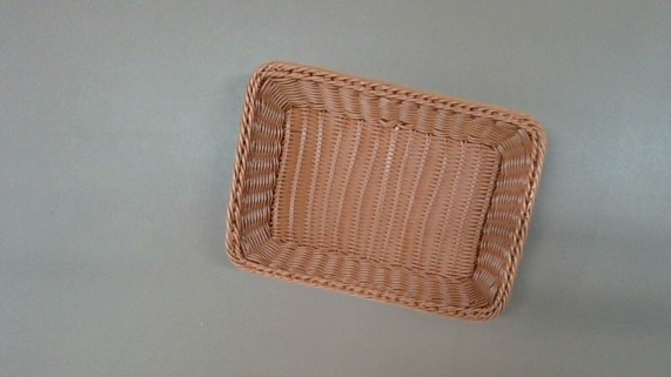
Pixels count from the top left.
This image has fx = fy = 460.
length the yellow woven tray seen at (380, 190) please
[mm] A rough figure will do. 343 millimeters
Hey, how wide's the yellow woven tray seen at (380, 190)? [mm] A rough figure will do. 243 millimeters
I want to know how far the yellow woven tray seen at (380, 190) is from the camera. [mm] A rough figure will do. 581 millimeters
